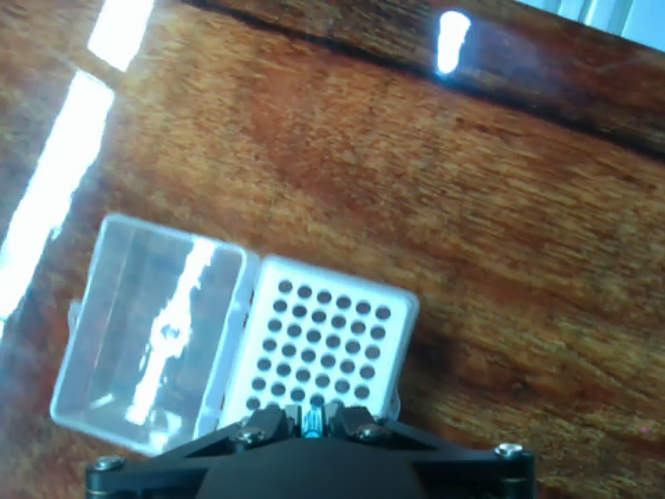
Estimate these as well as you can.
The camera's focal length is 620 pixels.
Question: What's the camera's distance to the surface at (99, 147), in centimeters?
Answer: 38.6cm

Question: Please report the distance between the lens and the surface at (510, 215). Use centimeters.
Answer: 37.7cm

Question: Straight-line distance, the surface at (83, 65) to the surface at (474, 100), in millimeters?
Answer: 242mm

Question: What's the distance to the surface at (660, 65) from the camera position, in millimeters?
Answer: 376mm

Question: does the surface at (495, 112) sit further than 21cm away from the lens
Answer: yes

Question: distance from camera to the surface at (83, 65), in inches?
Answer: 15.2in

